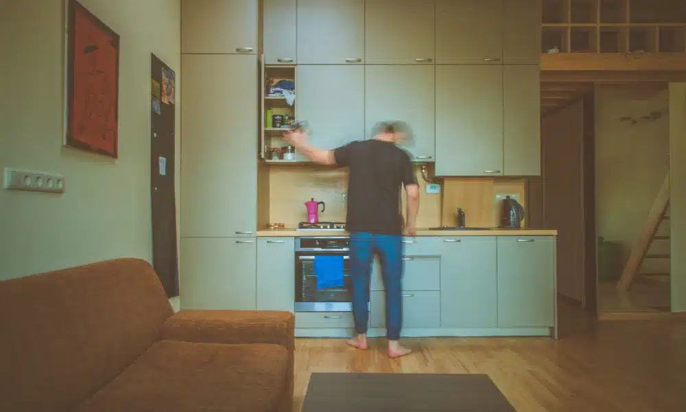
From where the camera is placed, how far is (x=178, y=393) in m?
1.40

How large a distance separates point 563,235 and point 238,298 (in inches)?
155

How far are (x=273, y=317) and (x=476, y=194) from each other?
2.63 metres

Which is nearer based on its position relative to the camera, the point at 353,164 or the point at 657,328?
the point at 353,164

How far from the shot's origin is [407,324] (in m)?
3.56

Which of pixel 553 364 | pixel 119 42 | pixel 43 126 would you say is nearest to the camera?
pixel 43 126

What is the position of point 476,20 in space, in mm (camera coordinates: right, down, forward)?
(1160, -1607, 3824)

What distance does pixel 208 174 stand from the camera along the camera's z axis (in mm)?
3539

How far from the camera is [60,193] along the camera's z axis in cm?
189

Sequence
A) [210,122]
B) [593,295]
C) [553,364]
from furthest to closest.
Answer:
[593,295] > [210,122] > [553,364]

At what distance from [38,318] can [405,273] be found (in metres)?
2.67

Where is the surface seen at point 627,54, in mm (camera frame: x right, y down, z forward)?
(2736, -1456, 4234)

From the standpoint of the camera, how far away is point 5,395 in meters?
1.12

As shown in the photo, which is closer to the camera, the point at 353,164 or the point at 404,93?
the point at 353,164

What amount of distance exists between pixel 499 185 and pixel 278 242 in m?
2.14

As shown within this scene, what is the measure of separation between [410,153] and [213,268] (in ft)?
6.29

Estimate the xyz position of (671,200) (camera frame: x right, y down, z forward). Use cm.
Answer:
(333, -5, 446)

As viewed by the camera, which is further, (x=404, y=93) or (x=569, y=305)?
(x=569, y=305)

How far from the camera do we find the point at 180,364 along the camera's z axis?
1673 mm

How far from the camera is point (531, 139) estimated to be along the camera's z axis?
3.85 m

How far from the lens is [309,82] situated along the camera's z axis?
150 inches

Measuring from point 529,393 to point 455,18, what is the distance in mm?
2999

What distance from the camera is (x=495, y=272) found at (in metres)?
3.59
